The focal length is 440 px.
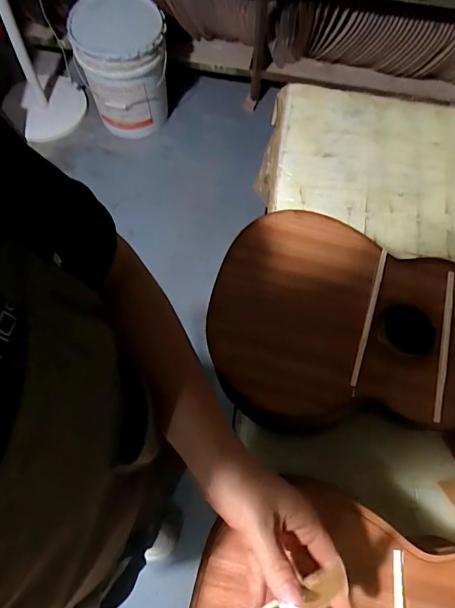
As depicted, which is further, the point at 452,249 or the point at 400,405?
the point at 452,249

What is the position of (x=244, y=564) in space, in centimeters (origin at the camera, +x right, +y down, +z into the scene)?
(1.5, 23.4, 39.6)

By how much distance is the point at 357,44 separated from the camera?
5.167 ft

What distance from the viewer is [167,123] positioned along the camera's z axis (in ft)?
6.194

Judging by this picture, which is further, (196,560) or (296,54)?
(296,54)

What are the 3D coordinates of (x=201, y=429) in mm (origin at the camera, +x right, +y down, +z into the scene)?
(-21, 101, 355)

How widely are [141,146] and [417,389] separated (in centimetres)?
159.8

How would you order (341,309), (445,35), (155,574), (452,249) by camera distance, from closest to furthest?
(341,309)
(452,249)
(155,574)
(445,35)

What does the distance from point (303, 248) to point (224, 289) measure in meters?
0.108

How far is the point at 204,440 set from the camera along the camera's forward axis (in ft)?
1.156

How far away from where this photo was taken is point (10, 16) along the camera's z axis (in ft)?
4.782

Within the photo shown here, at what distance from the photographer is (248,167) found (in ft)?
5.739

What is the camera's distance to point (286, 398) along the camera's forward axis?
455 millimetres

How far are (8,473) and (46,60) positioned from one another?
2.176m

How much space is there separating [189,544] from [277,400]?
923 mm

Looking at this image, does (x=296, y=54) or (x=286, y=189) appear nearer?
(x=286, y=189)

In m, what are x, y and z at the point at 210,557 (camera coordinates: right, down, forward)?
(-0.016, 0.229, 0.400)

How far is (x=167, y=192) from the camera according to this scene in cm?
180.2

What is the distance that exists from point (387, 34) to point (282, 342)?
4.770 feet

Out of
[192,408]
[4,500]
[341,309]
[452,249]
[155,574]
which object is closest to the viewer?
[4,500]

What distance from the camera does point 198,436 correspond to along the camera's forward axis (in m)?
0.355

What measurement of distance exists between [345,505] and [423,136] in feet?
1.969

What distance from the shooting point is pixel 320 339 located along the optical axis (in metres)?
0.490
